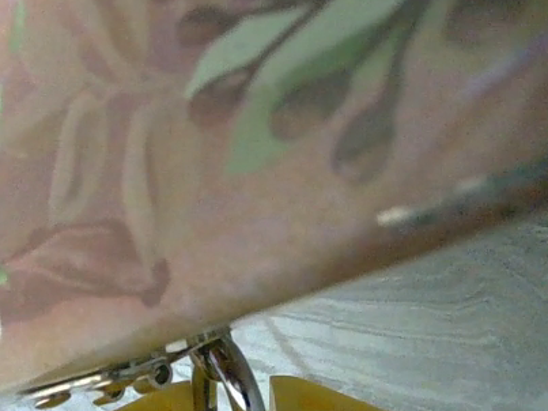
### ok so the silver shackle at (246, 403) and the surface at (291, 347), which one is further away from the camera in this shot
the surface at (291, 347)

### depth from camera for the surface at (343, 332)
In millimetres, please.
129 millimetres

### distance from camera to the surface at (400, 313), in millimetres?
119 millimetres

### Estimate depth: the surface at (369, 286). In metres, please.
0.123 metres

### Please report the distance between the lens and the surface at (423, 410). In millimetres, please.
119 millimetres

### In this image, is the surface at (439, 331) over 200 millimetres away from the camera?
nope

